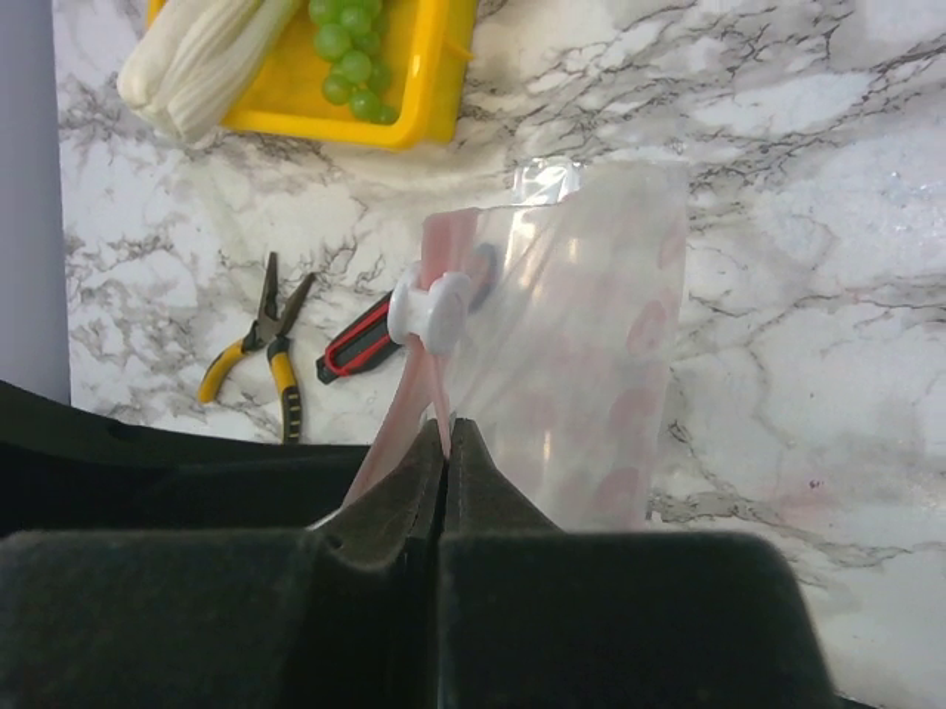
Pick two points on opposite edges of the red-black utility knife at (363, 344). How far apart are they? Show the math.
Physical span ~ 3.3 cm
Edges: (348, 326), (380, 363)
Span in pixels = sqrt((380 - 348)**2 + (363 - 326)**2) = 49 px
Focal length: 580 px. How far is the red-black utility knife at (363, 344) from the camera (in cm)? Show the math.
Distance = focal length * physical span / span in pixels = 580 * 3.3 / 49 = 39.1 cm
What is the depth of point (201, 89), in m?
0.340
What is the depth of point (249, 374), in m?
0.476
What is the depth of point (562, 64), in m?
0.329
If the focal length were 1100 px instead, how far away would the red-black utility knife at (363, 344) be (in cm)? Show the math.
Distance = focal length * physical span / span in pixels = 1100 * 3.3 / 49 = 74.1 cm
